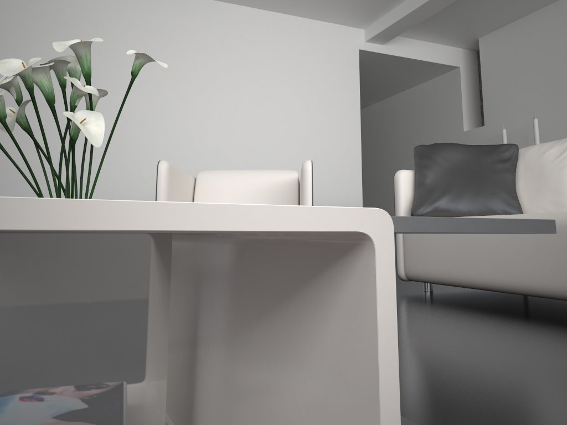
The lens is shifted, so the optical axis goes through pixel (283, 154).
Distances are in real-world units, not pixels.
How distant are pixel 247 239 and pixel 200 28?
4292mm

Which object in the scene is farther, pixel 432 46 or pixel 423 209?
pixel 432 46

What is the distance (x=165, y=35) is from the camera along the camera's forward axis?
4.40m

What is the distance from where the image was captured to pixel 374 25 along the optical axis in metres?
5.13

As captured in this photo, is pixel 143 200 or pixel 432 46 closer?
pixel 143 200

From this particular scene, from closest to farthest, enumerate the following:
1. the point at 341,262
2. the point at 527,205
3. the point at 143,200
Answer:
the point at 341,262 < the point at 527,205 < the point at 143,200

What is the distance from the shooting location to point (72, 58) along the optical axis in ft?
4.45

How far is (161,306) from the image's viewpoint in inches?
24.0

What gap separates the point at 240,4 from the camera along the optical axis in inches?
186

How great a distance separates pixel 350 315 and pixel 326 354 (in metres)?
0.05

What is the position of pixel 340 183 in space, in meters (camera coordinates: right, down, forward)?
(0.57, 0.30, 4.90)

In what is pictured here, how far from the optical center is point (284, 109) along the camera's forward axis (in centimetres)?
477

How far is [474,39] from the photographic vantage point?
5.57 meters

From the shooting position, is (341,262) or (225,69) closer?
(341,262)

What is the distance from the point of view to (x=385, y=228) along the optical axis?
320 mm

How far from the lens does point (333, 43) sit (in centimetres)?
511

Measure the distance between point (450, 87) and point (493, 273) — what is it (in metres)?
4.21

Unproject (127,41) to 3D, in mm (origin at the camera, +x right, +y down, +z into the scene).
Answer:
(-1361, -986, 4258)

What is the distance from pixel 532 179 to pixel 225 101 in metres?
2.79

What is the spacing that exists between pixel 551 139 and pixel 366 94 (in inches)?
109

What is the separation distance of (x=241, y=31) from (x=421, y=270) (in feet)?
10.0

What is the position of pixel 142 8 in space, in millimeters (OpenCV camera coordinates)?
(-1264, -1305, 4355)

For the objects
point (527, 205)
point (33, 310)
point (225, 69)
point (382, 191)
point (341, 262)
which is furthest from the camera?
point (382, 191)
